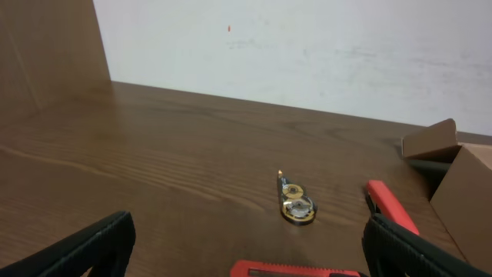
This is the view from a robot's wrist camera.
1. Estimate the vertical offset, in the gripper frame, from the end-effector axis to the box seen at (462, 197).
Down: 0.120 meters
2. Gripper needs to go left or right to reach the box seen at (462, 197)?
Right
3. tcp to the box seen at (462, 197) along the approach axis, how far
About 0.165 meters
